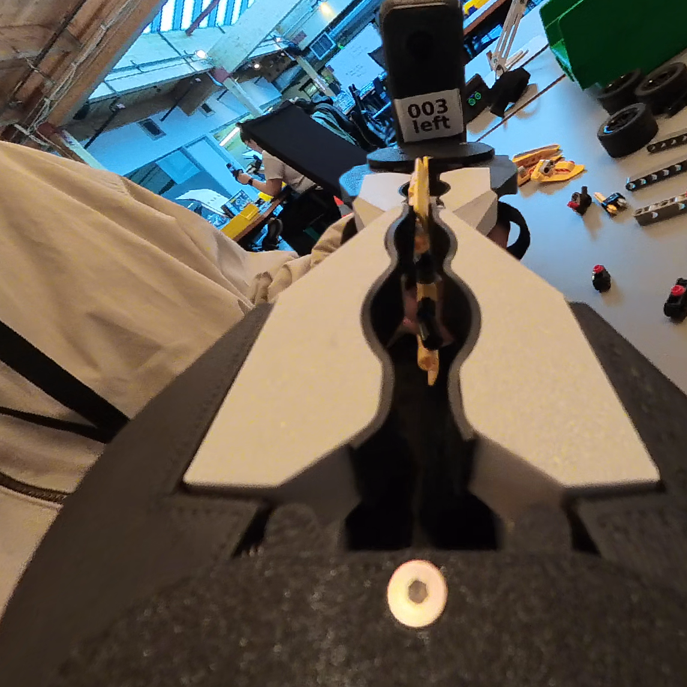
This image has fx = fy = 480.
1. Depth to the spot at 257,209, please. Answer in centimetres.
Maybe 344.1cm.
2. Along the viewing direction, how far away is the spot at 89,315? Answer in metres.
Around 0.340m.
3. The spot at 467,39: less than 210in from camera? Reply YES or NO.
YES
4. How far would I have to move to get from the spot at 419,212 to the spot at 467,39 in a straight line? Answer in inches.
That's roughly 134.5in.
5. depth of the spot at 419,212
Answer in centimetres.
Estimated at 13.4cm.
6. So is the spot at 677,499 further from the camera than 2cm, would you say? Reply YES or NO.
YES
